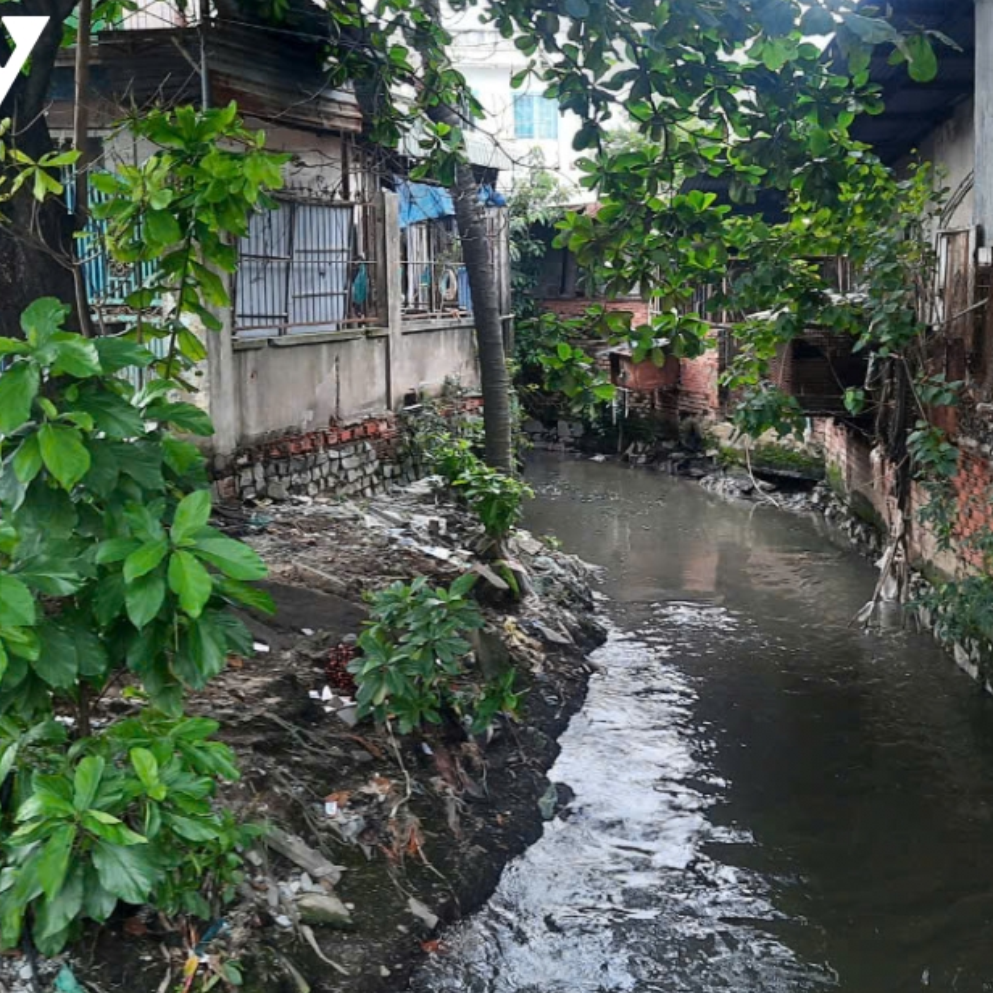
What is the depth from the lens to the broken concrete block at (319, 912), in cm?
522.3
